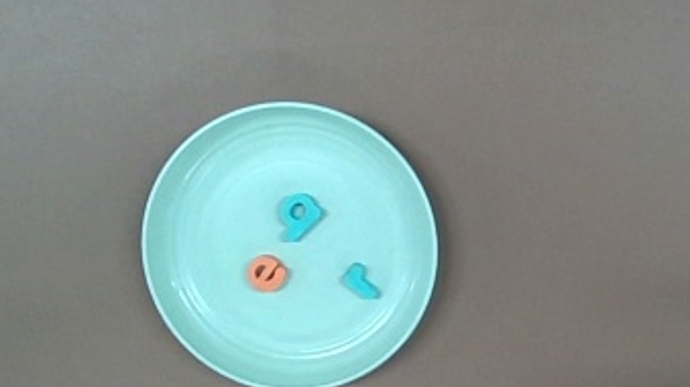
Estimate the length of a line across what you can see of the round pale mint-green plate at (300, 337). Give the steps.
Actual span ≈ 19.8 cm
Edge pixels: (143, 247), (436, 247)
Apparent span = 436 - 143 = 293 px
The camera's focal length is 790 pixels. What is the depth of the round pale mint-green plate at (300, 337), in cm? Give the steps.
Distance = focal length * actual span / apparent span = 790 * 19.8 / 293 = 53.4 cm
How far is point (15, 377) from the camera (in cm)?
57.2
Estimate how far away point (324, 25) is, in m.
0.53
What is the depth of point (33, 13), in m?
0.53
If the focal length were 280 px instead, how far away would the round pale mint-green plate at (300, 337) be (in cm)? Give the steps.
Distance = focal length * actual span / apparent span = 280 * 19.8 / 293 = 18.9 cm
